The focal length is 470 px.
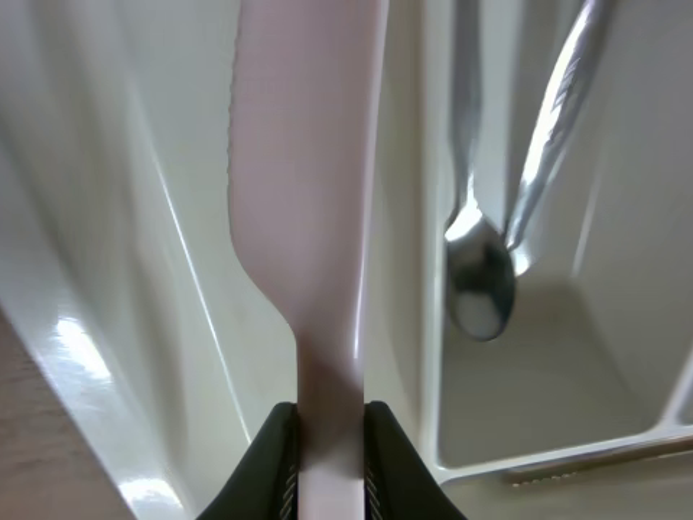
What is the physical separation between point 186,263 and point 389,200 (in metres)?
0.068

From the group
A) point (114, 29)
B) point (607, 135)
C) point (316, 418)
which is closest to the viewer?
point (316, 418)

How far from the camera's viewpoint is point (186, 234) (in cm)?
14.4

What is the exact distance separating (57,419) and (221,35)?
161mm

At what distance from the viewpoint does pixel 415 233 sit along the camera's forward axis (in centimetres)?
15.4

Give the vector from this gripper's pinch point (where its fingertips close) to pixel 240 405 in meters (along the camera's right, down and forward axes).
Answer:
(-0.040, 0.025, 0.095)

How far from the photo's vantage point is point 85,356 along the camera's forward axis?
162 millimetres

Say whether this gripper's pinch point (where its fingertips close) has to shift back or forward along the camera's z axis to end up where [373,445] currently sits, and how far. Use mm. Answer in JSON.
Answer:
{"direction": "back", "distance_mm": 20}

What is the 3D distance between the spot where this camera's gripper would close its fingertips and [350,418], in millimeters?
7

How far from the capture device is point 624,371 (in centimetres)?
15.6

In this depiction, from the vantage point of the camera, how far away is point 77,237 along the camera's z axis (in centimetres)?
14.1

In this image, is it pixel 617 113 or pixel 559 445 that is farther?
pixel 559 445

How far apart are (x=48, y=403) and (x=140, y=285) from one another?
0.233ft

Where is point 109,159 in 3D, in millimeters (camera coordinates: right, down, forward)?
(-66, -28, 129)

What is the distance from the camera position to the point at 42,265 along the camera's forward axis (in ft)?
0.474

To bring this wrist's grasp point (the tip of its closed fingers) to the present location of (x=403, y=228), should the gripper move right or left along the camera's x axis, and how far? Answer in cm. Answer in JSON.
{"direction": "right", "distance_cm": 2.1}

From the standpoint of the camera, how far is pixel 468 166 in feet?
0.481

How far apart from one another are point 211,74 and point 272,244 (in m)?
0.064

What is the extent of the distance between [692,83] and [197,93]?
0.393 feet

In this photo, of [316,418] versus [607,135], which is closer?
[316,418]

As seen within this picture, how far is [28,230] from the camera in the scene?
0.138 metres

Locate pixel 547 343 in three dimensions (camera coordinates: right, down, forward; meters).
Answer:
(0.075, 0.031, 0.175)

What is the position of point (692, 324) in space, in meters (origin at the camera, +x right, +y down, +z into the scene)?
(0.096, 0.018, 0.131)

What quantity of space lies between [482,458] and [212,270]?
0.356 feet

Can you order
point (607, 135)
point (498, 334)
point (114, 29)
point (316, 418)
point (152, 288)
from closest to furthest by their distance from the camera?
point (316, 418) < point (114, 29) < point (607, 135) < point (152, 288) < point (498, 334)

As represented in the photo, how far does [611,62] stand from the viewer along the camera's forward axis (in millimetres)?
124
